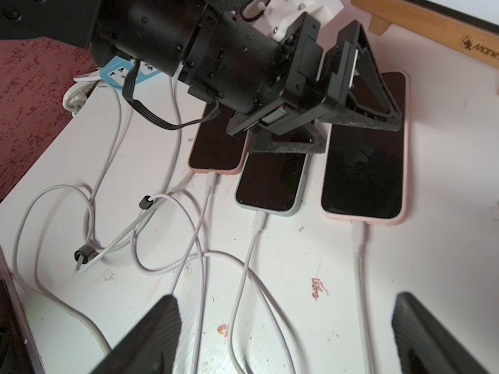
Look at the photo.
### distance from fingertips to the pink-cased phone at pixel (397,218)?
The gap between the jaw tips and the pink-cased phone at pixel (397,218) is about 177 millimetres.

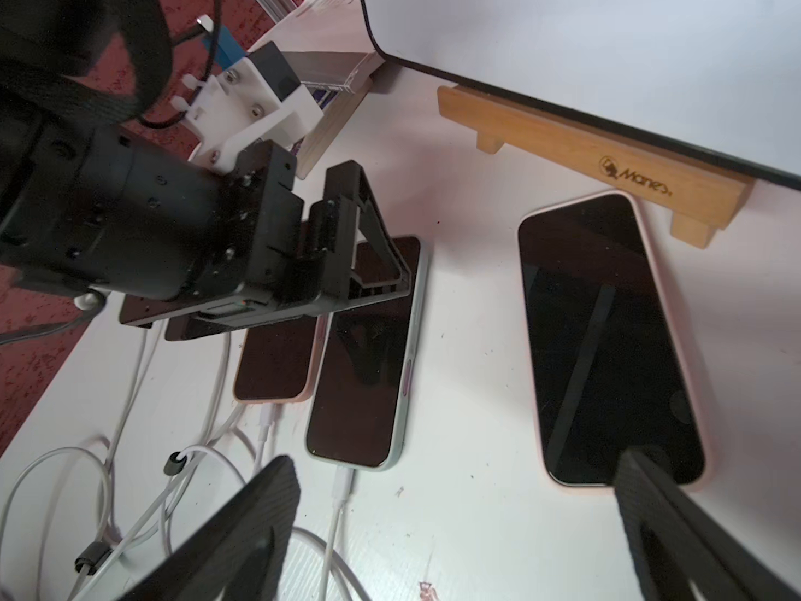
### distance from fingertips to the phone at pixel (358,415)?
The gap between the jaw tips and the phone at pixel (358,415) is about 162 millimetres.

